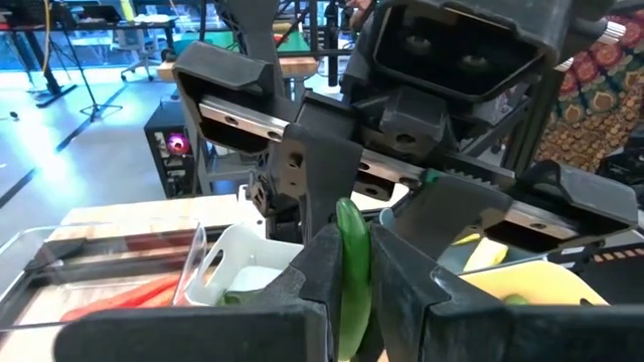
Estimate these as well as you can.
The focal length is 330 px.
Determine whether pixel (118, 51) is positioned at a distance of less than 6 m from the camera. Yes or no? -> Yes.
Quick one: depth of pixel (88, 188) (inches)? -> 86.1 in.
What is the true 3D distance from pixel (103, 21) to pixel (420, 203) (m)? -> 4.258 m.
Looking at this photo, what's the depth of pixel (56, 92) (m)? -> 3.656 m.
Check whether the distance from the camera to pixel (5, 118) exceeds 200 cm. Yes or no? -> Yes.
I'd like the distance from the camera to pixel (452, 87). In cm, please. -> 11.9 cm.
